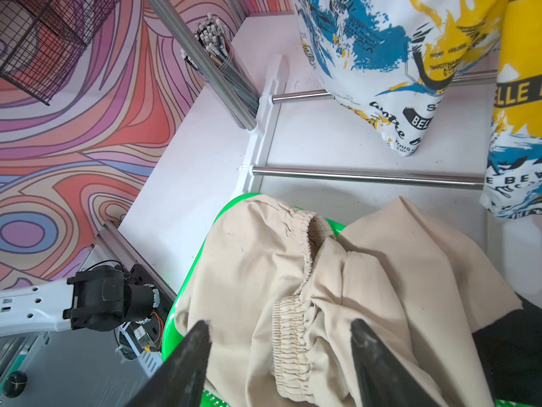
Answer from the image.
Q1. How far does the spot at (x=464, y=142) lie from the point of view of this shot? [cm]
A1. 32.8 cm.

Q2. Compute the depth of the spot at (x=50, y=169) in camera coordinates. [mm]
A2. 537 mm.

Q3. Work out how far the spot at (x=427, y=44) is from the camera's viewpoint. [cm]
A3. 22.2 cm.

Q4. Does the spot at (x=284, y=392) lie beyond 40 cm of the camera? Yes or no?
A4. No.

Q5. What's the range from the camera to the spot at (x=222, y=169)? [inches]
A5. 21.0 in.

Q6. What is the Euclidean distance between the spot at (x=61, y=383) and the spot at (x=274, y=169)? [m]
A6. 0.646 m.

